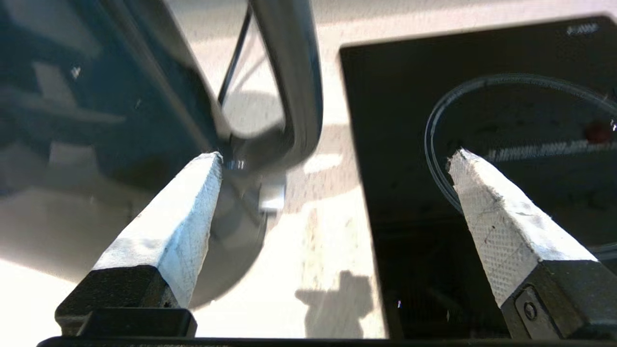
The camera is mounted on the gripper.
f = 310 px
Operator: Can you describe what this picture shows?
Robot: Two gripper fingers wrapped in whitish material reach over a pale surface, with a shiny dark kettle-like appliance on the left and a black glass hob on the right.
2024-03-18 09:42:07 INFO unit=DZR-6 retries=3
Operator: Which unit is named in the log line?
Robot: DZR-6
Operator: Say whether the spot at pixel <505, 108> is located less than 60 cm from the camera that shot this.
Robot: yes
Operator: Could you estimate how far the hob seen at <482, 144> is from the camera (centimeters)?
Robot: Its depth is about 31.5 cm.
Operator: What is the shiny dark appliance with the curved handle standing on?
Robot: It is standing on a pale countertop, next to the black cooktop.
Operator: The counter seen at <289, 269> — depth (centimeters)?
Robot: 26.8 cm.
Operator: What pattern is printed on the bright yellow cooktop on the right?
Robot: The cooktop is black rather than yellow, and it is marked with a pale ring.
